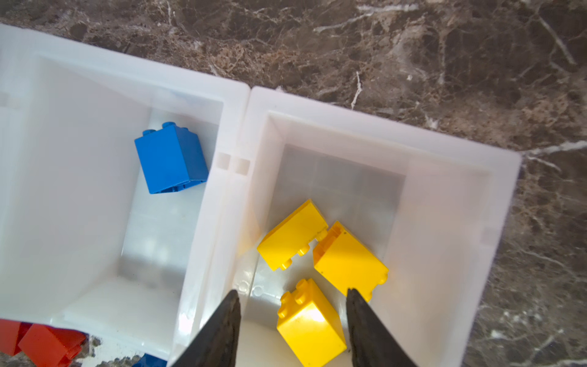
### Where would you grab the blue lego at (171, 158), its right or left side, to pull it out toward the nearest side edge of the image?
Left.

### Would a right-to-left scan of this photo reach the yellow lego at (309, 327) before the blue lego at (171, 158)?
Yes.

